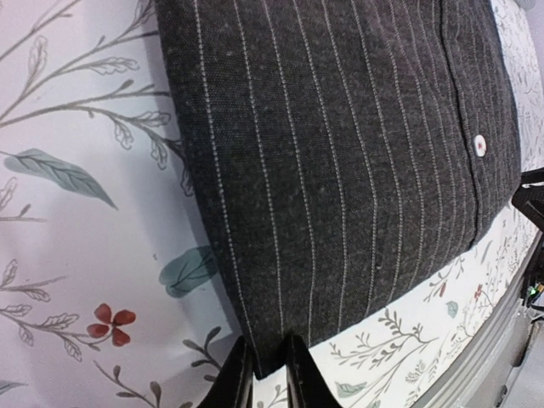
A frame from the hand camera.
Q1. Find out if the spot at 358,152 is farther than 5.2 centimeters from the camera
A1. Yes.

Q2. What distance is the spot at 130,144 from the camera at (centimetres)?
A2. Approximately 7.3 centimeters.

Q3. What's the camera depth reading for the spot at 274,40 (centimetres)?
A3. About 7.4 centimeters from the camera.

